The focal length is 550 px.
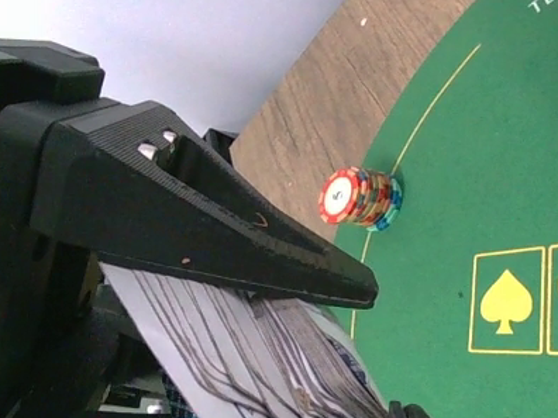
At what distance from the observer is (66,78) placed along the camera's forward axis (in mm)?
122

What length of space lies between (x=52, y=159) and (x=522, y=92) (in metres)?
0.29

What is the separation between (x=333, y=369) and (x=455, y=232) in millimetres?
243

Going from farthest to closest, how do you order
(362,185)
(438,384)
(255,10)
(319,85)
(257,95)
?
(257,95) > (255,10) > (319,85) > (362,185) > (438,384)

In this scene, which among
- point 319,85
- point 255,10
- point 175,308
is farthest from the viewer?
point 255,10

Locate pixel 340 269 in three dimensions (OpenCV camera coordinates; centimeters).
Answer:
(1.5, 1.5, 13.2)

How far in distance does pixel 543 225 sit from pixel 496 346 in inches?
2.71

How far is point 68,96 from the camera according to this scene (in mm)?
125

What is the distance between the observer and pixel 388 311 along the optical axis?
350mm

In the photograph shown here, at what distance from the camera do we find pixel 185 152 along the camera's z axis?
0.15m

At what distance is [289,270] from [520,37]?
0.28 meters

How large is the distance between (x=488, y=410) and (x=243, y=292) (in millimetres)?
210

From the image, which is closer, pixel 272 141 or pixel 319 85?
pixel 319 85

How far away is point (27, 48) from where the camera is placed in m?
0.13

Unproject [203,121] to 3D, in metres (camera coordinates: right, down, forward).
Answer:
(-0.090, -0.106, 0.685)

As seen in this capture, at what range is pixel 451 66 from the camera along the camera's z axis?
1.230 ft

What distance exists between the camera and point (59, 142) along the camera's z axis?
100 millimetres

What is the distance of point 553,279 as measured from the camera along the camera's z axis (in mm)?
266

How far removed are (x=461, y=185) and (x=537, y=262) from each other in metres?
0.08

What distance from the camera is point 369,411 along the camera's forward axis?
9.9cm

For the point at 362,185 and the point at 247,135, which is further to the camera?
the point at 247,135

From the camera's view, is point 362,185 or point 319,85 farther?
point 319,85

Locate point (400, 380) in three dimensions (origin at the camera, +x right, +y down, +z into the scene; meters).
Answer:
(0.074, 0.104, 0.324)
